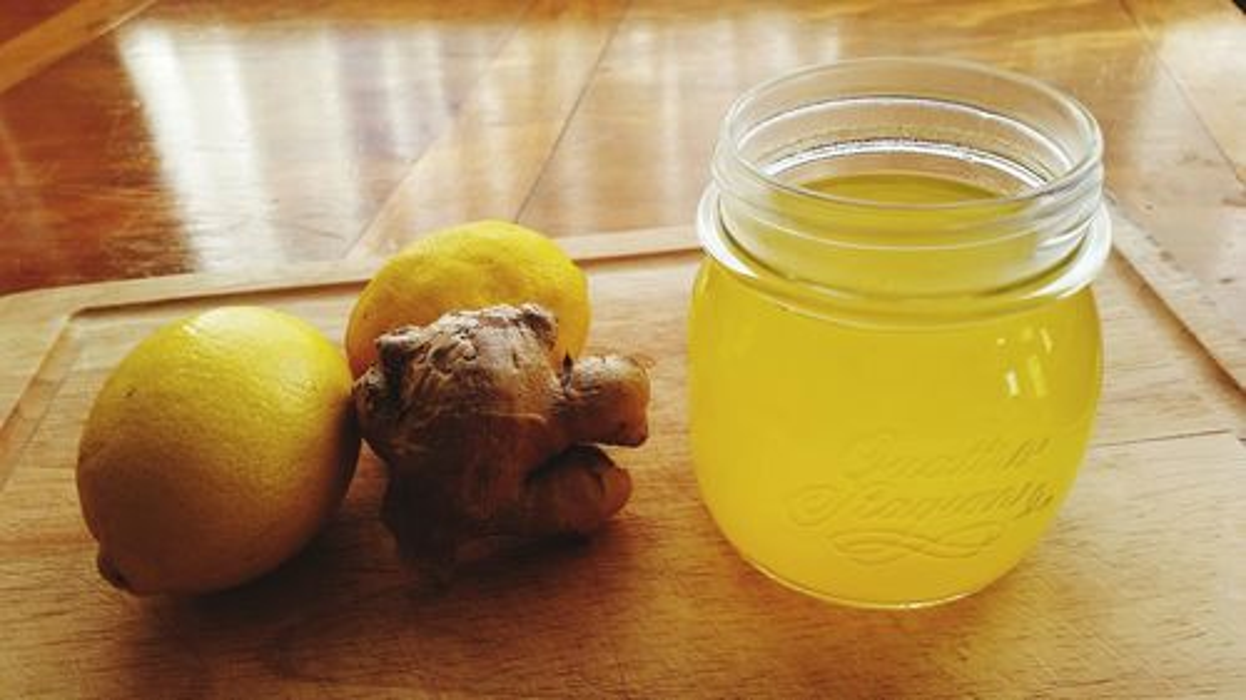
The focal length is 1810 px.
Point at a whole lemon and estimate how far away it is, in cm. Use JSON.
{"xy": [215, 452], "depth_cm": 39.7}
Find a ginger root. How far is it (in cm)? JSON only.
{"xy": [497, 432], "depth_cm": 40.7}
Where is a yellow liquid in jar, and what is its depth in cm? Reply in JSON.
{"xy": [888, 429], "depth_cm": 37.8}
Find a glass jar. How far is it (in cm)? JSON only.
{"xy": [898, 325], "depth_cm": 37.1}
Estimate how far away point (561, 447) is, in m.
0.420
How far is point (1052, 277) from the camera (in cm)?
38.2
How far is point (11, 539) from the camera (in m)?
0.450
